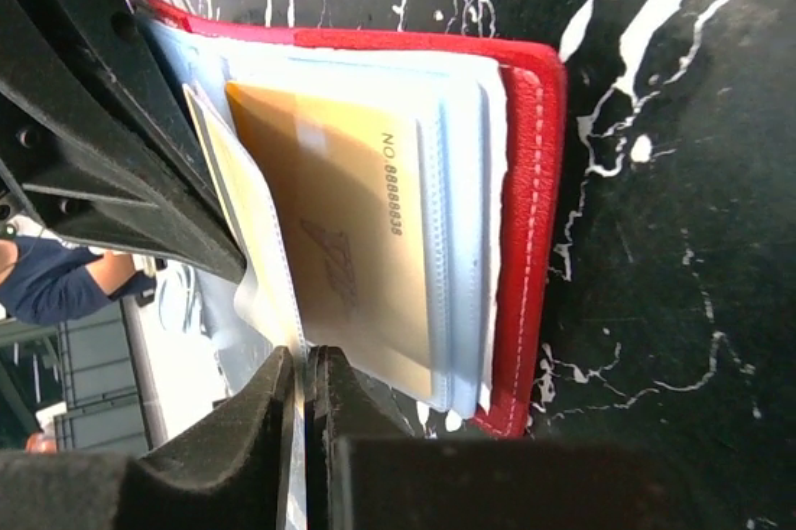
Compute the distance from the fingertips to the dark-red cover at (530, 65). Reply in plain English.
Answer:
Something like 3 inches.
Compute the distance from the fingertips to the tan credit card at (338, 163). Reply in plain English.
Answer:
Something like 2 inches.
